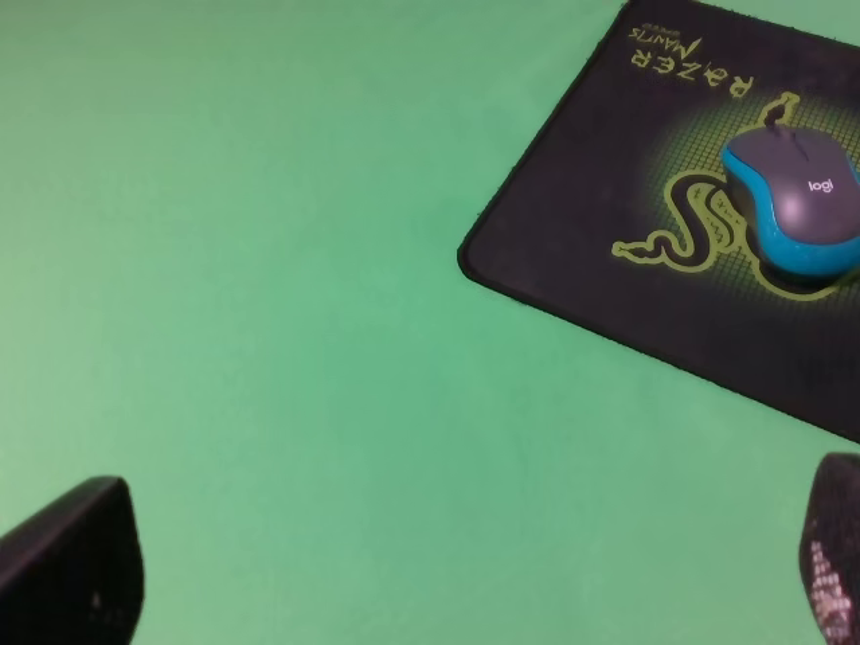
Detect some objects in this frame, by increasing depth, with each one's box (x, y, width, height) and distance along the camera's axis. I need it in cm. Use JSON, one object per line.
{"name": "blue and gray computer mouse", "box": [722, 122, 138, 158], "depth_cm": 39.2}
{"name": "black mouse pad", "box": [460, 0, 400, 441], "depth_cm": 43.7}

